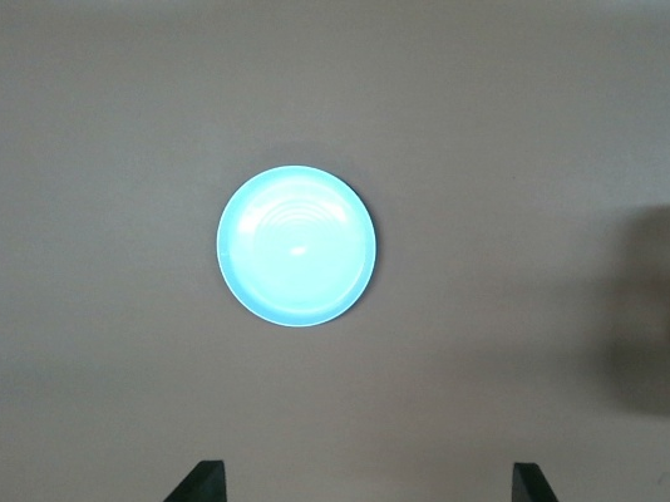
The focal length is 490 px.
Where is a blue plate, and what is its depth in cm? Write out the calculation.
Position in the image: (296, 246)
Edge pixels: (296, 166), (296, 326)
Span in pixels = 326 − 166 = 160 px
Real span ≈ 18.7 cm
Depth = focal length × real span ÷ span in pixels = 490 × 18.7 ÷ 160 = 57.3 cm
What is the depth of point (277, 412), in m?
0.61
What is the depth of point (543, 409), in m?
0.60
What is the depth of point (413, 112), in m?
0.56
